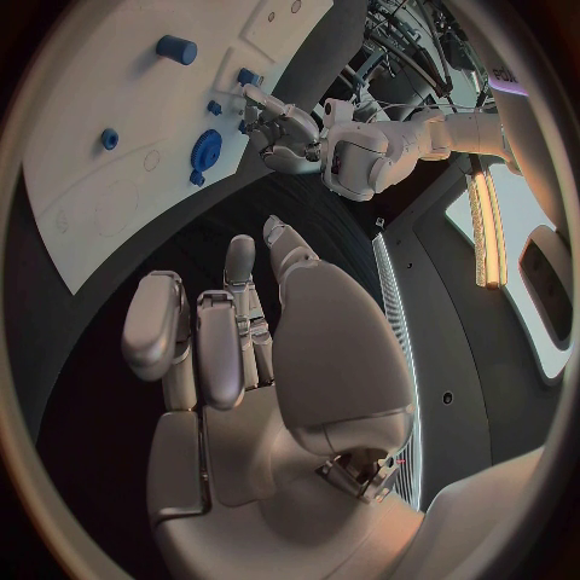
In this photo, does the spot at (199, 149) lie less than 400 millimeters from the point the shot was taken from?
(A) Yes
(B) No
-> (A) Yes
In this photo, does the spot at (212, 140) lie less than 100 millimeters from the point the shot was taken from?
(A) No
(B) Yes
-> (A) No
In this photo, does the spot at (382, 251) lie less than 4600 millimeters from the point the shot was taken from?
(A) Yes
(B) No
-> (A) Yes
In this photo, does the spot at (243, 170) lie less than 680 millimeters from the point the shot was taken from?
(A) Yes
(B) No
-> (A) Yes
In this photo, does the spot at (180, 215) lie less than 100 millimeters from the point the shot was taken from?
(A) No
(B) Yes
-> (A) No
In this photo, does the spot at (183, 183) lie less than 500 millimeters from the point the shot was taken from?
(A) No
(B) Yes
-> (B) Yes
